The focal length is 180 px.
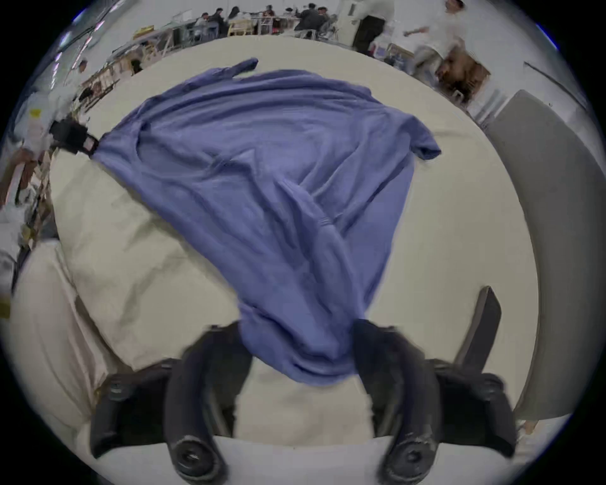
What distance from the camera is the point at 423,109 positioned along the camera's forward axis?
0.333 metres

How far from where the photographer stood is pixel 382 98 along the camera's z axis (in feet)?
0.986
